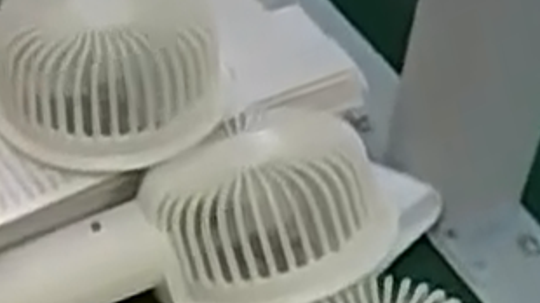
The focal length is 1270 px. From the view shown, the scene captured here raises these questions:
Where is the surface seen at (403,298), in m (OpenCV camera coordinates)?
(0.043, 0.048, 0.421)

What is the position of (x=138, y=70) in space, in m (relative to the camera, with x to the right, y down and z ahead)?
(-0.045, -0.028, 0.436)

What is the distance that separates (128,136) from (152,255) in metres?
0.04

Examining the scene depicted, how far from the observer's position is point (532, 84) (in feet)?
1.54

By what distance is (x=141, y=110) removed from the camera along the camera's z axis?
1.448ft

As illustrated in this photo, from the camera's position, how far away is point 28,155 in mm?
447

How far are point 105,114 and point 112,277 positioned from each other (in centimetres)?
5.7

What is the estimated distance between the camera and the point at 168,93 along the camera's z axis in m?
0.44

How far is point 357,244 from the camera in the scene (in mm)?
427

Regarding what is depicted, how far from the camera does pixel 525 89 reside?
1.539ft

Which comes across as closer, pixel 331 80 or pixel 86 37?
pixel 86 37

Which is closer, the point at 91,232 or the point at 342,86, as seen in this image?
the point at 91,232

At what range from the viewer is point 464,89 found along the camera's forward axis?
1.543 ft

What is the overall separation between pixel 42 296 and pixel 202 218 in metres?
0.06

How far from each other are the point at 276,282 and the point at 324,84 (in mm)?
110

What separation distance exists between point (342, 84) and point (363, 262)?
0.10 meters

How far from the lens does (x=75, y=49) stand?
1.446ft

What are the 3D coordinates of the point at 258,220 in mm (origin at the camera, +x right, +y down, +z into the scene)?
(-4, 23, 436)

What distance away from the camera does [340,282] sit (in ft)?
1.38

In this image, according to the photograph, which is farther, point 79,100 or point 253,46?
point 253,46

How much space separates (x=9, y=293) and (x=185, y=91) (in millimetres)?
93
